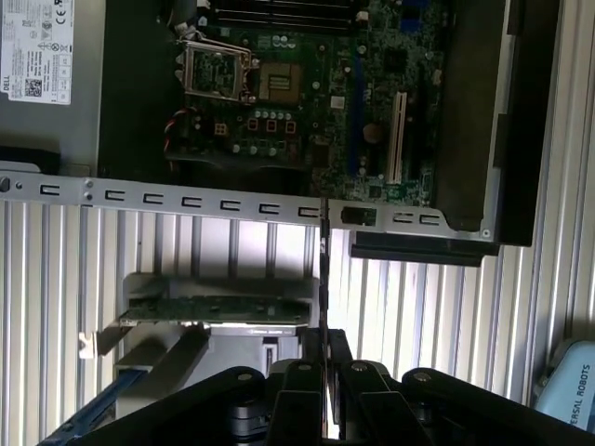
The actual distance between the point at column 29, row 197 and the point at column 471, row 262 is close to 0.275 m.
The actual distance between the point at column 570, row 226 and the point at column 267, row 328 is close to 0.330 m.
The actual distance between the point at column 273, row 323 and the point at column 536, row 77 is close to 0.249 m.
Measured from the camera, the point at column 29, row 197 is 0.208 m away.
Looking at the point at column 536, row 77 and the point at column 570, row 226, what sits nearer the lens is the point at column 536, row 77.
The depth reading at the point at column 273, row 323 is 0.308 m.
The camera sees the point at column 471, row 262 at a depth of 0.243 m.
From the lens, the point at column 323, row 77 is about 0.358 m away.
